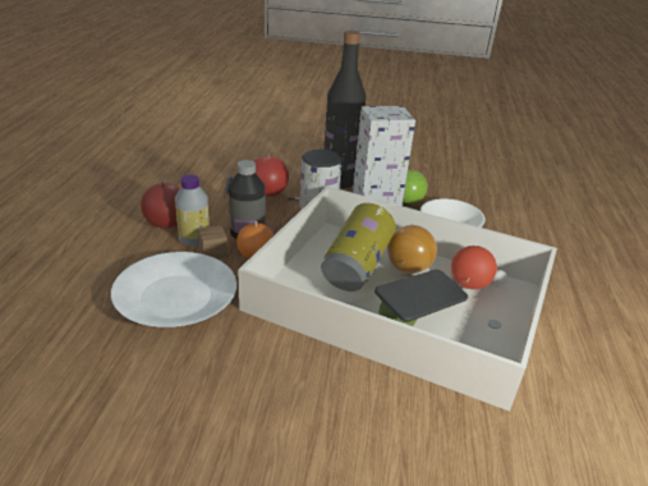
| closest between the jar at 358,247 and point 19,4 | The jar at 358,247 |
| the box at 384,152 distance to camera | 39.9 inches |
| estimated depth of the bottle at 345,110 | 43.8 inches |
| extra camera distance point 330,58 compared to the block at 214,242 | 42.2 inches |
